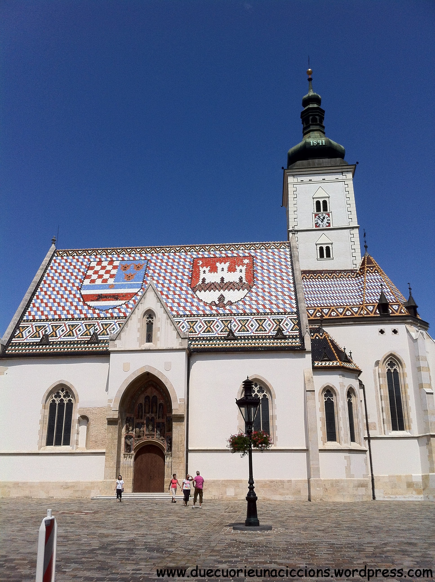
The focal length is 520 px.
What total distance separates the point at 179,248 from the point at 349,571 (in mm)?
29921

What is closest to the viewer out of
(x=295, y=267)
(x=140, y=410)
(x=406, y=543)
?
(x=406, y=543)

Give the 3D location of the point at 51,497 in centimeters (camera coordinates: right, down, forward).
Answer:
(-884, 1096, 2772)

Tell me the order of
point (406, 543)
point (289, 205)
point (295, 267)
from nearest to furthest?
point (406, 543) → point (295, 267) → point (289, 205)

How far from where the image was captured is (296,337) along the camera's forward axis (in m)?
29.8

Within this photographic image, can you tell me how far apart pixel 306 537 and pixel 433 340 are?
2413cm

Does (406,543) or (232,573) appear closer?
(232,573)

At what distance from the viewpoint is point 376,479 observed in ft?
98.3

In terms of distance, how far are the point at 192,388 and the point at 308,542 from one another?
17505mm

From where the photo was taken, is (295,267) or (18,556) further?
(295,267)

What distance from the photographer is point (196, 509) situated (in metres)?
21.7

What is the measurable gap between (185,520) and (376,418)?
58.1 feet

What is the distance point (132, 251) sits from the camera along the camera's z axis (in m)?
37.5

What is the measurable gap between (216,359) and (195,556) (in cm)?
1910

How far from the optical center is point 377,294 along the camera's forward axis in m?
35.5

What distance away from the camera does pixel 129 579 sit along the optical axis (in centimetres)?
851

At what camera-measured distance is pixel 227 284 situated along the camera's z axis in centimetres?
3403

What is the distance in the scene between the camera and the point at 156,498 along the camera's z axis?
26.2 metres

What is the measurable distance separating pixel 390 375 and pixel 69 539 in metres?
24.2

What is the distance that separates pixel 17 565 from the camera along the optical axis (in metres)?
9.60

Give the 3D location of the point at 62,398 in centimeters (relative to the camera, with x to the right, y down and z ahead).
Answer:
(-883, 615, 2970)

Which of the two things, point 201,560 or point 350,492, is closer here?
point 201,560

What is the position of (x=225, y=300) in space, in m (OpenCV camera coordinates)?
(0.52, 0.58, 33.03)
